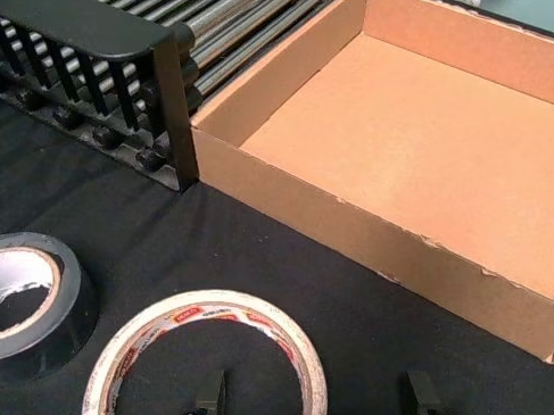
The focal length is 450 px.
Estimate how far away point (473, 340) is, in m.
0.201
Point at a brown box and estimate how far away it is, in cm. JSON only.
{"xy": [460, 149], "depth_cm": 27.5}
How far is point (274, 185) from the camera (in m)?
0.215
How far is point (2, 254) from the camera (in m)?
0.187
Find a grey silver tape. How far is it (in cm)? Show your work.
Pixel: (7, 265)
Opposite edges: (15, 233), (15, 379)
Apparent span = 379 - 233 = 146 px
True span ~ 6.1 cm
Distance from the camera = focal length * true span / apparent span = 450 * 6.1 / 146 = 18.8 cm
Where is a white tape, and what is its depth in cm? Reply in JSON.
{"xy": [184, 308], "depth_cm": 19.6}
